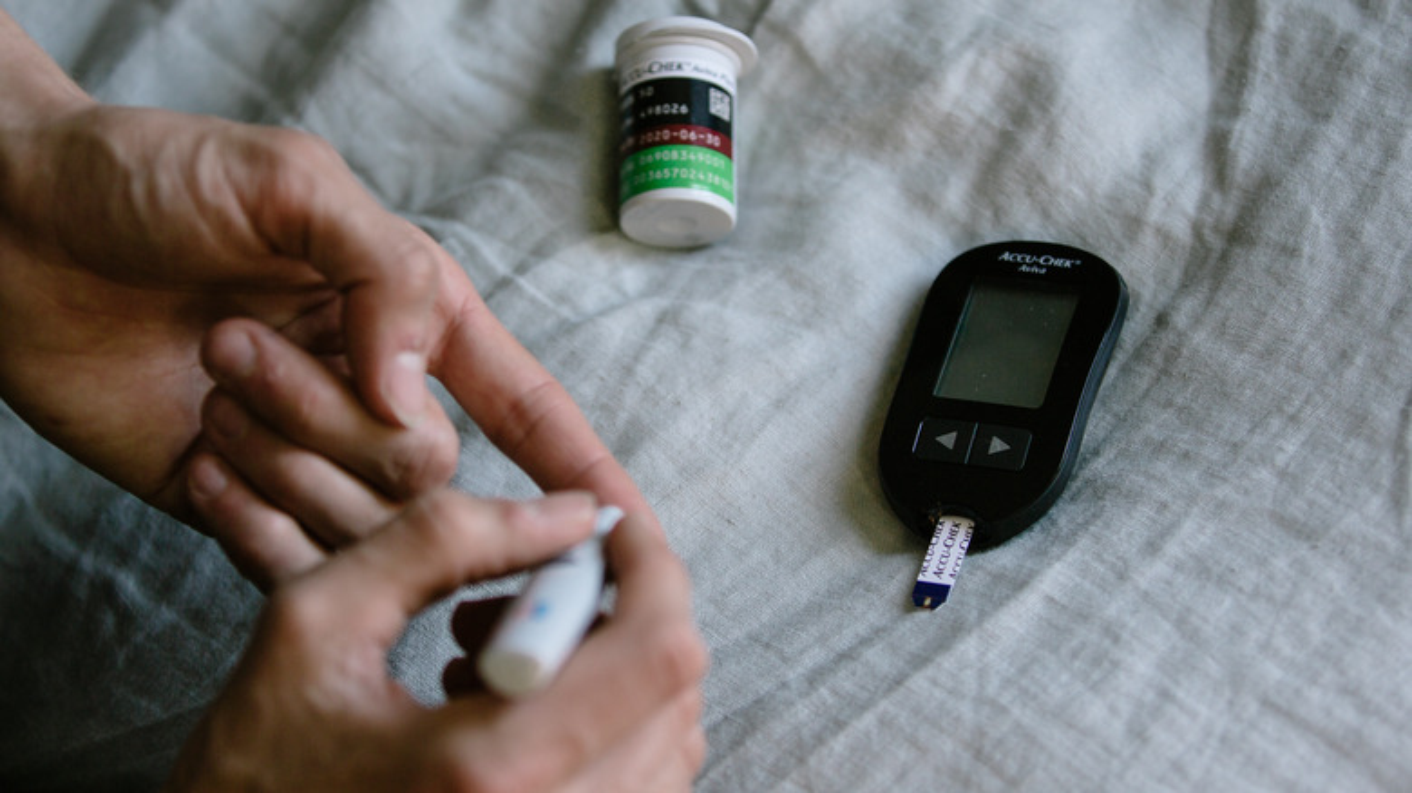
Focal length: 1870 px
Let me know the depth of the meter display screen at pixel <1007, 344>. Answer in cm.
47.0 cm.
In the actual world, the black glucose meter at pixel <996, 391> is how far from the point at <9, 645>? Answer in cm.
25.5 cm.
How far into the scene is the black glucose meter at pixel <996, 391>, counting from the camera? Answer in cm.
46.0 cm.
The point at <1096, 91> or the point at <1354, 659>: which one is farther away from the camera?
The point at <1096, 91>.
